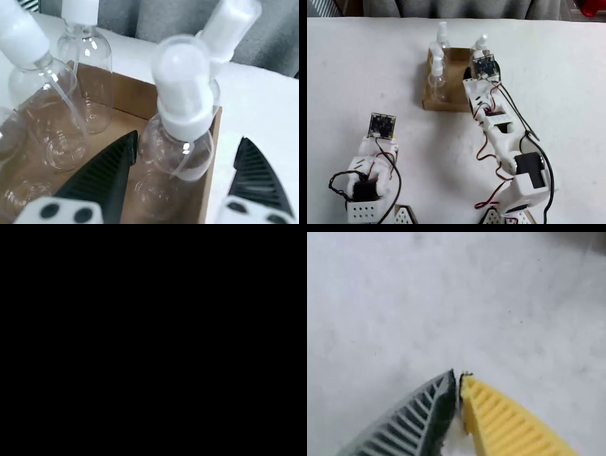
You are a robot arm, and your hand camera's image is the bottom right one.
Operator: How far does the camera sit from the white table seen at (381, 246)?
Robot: Around 22.2 centimeters
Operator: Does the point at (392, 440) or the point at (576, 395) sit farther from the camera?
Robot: The point at (576, 395)
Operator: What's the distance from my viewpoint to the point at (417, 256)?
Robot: Around 21.3 centimeters
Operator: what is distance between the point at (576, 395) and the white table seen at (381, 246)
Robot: Around 14.2 centimeters
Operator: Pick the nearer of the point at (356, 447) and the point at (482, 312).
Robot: The point at (356, 447)
